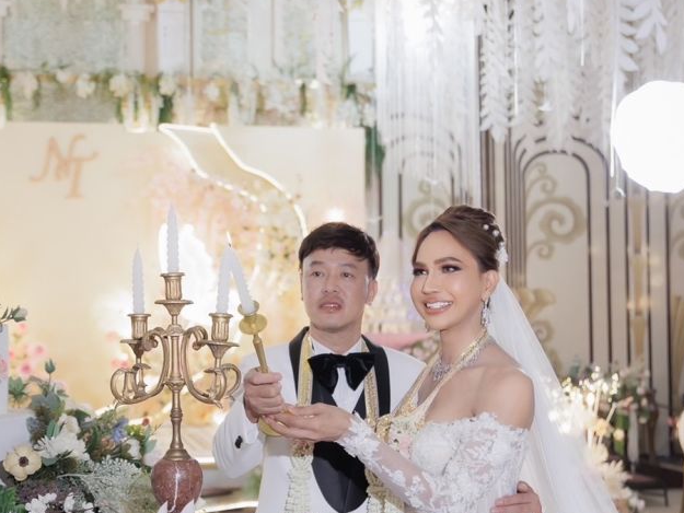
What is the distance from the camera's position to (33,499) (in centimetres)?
224

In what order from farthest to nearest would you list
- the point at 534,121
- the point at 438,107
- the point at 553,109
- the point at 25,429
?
the point at 534,121 > the point at 438,107 > the point at 553,109 > the point at 25,429

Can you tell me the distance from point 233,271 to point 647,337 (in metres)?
8.73

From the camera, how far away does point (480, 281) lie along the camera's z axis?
103 inches

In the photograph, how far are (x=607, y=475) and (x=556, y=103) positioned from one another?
2.03 m

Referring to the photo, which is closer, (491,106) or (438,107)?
(491,106)

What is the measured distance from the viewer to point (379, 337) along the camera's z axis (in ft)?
27.5

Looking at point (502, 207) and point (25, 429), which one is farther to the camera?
point (502, 207)

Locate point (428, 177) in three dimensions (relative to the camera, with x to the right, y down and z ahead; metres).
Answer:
(0.71, -0.65, 8.88)

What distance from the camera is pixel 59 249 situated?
823cm

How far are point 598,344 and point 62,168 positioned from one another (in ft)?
16.8

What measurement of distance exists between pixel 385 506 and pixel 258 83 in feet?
21.3

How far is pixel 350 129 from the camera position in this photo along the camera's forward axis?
8.96m

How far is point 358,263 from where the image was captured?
9.59ft

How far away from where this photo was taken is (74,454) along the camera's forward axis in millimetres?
2432

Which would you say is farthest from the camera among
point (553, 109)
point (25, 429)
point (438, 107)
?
point (438, 107)

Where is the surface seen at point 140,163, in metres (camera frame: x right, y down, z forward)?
(-1.61, -0.75, 8.47)

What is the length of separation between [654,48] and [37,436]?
5446mm

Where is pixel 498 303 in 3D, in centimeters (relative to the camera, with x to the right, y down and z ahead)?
(40, 12, 276)

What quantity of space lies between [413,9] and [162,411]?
12.0ft

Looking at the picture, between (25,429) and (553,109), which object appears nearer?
(25,429)

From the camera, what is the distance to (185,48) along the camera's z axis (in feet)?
28.4

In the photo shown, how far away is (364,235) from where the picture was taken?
297cm
